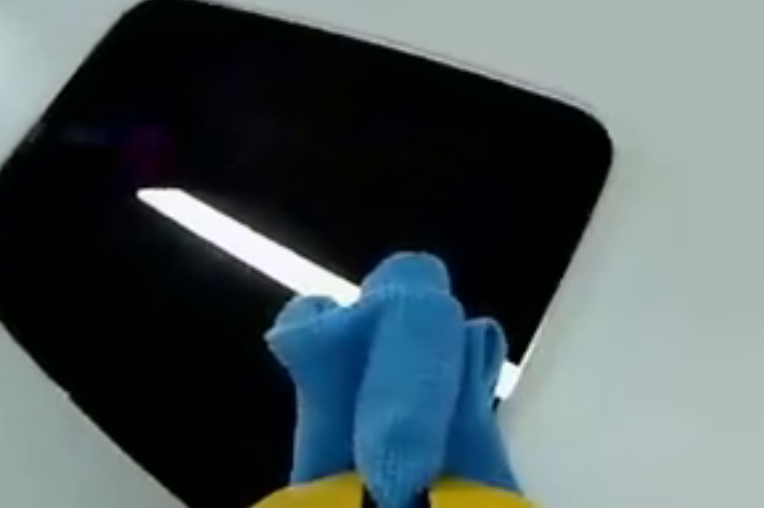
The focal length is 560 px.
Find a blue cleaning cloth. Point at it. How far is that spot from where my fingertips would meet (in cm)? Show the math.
Where the fingertips would meet: at (415, 457), depth ~ 12.8 cm
Blue cleaning cloth: at (392, 369), depth ~ 10.8 cm
Ahead = object depth - fingertip depth = 10.8 - 12.8 = -2.0 cm
Right of the fingertips ~ -0.7 cm
Down from the fingertips ~ -2.8 cm
Distance = sqrt(ahead**2 + right**2 + down**2) = sqrt((-2.0)**2 + (-0.7)**2 + (-2.8)**2) = 3.5 cm
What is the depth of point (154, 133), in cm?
19.8
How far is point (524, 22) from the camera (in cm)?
18.7
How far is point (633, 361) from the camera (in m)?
0.13
